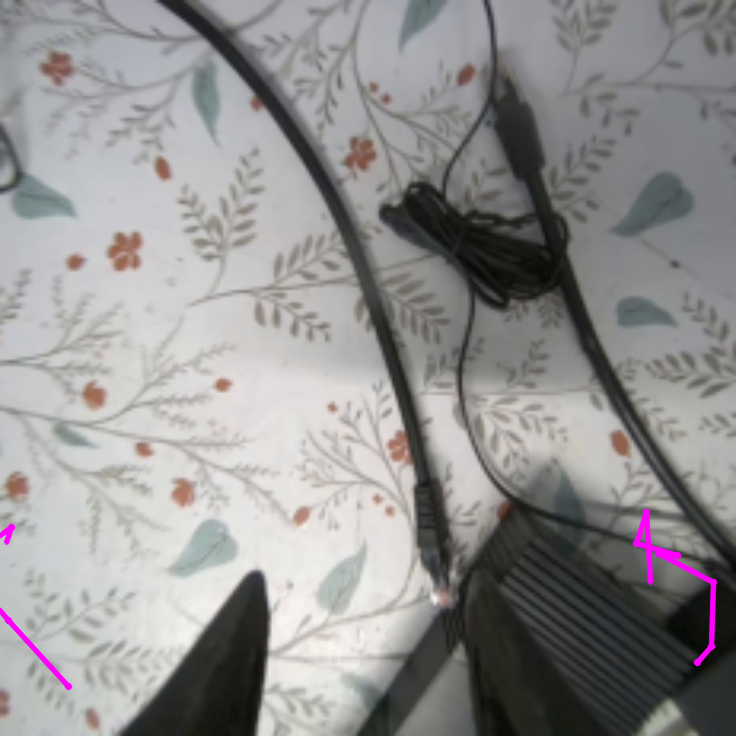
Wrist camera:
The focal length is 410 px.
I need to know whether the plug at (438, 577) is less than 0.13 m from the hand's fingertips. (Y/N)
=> Y.
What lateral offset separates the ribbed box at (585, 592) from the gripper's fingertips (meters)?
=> Close to 0.074 m to the right.
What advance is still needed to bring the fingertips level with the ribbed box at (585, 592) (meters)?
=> That'd be 0.027 m.
